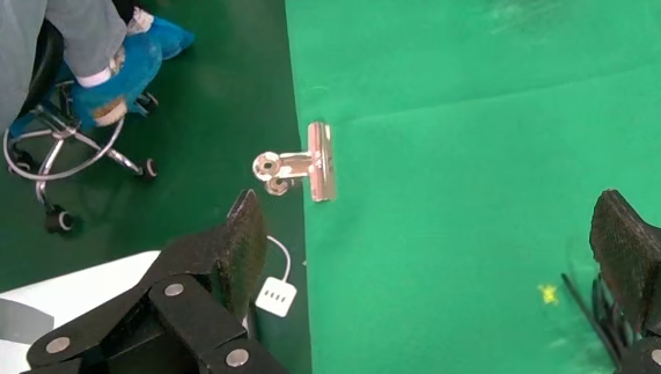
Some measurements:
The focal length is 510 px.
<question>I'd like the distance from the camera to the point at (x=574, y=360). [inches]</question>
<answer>approximately 12.7in</answer>
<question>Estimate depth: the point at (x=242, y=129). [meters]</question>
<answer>approximately 1.316m</answer>
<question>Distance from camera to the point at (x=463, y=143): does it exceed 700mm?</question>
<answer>no</answer>
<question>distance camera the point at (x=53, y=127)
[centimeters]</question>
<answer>approximately 124.9cm</answer>
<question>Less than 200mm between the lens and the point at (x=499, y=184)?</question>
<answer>no</answer>
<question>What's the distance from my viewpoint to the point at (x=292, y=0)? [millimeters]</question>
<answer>approximately 518mm</answer>
